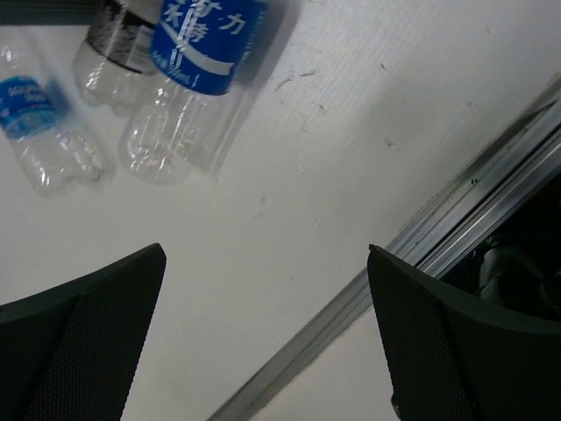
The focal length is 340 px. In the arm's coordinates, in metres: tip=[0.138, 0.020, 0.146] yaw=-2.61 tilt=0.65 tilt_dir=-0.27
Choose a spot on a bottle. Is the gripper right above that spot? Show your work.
Bottle: at (203, 37)
Spot straight below the gripper: (357, 169)
Offset right in the picture ≈ -0.089 m
Offset up in the picture ≈ 0.089 m
Picture right, in the arm's axes = (cos(yaw), sin(yaw)) = (cos(-2.61), sin(-2.61)) = (-0.862, -0.507)
Picture up, in the arm's axes = (-sin(yaw), cos(yaw)) = (0.507, -0.862)
Move = offset right · picture right + offset up · picture up = -0.089 · (-0.862, -0.507) + 0.089 · (0.507, -0.862) = (0.122, -0.032) m
Target = tip + move = (0.138, 0.020) + (0.122, -0.032) = (0.260, -0.012) m
Distance to move = √(0.122² + (-0.032)²) = 0.126 m
Lined up (within 0.02 m)? 0.126 ≥ 0.02, so no
